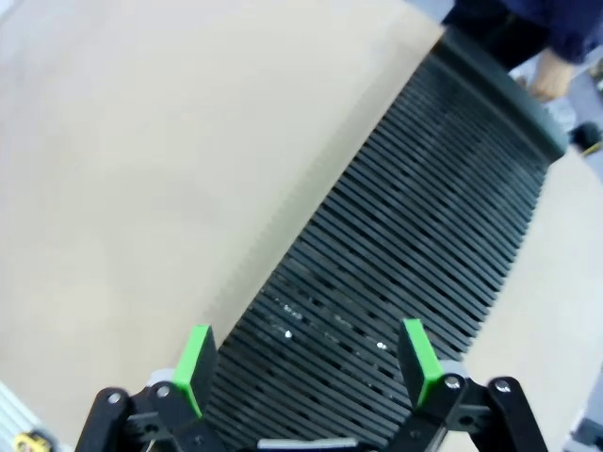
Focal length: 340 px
The range from the camera to the black rack at <405, 235> is 10in.
The real-world distance between the point at <287, 288> and the black rack at <405, 235> is approximately 4in.
The z-distance from the camera to the point at <347, 213> is 10in.
The point at <532, 244> and the point at <247, 303> sit about 11in from each other.
From the viewpoint of this photo, the point at <287, 288> is 10in away.
Ranking the point at <532, 244> and the point at <370, 319> by depth, the farther comes out as the point at <532, 244>.
From the viewpoint of this photo, the point at <433, 206> is 11in away.
Relative to the camera, the point at <521, 131> sits at a depth of 11in.
